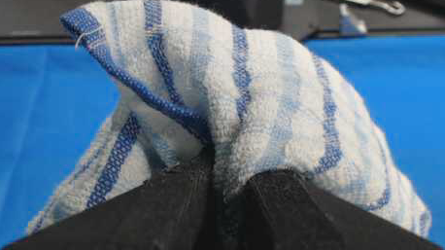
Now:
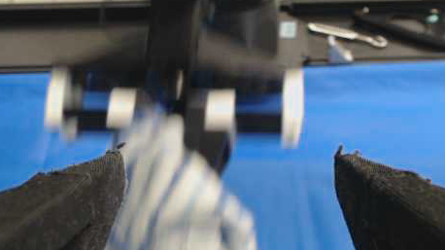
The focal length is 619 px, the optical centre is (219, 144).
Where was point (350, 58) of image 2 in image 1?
[364, 30]
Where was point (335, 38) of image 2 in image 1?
[347, 6]
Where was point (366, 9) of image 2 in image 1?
out of view
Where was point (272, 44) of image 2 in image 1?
[277, 13]
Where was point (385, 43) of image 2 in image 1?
[402, 9]
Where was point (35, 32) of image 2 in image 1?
out of view
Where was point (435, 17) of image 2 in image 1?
out of view
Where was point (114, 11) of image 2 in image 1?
out of view
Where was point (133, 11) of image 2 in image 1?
out of view
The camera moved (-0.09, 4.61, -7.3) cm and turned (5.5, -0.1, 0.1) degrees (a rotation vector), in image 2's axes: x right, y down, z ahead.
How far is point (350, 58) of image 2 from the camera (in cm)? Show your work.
Match in image 1: (364, 30)
Lens distortion: small
Corrected for the turn = (364, 30) rotated by (-5.5, 0.1, -0.1) degrees = (363, 90)
Disparity in y = 90 - 58 = 32 px
Pixels from centre = 90 - 144 = -54 px
Depth = (focal length × move down - pixels from centre × move ahead) / disparity = (619 × 4.61 - (-54) × (-7.3)) / 32 = (2853.59 - 394.2) / 32 = 2459.39 / 32 = 76.9 cm
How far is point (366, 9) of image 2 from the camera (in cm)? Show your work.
Match in image 1: out of view, so can't triangulate
Estimated depth ≈ 90.6 cm
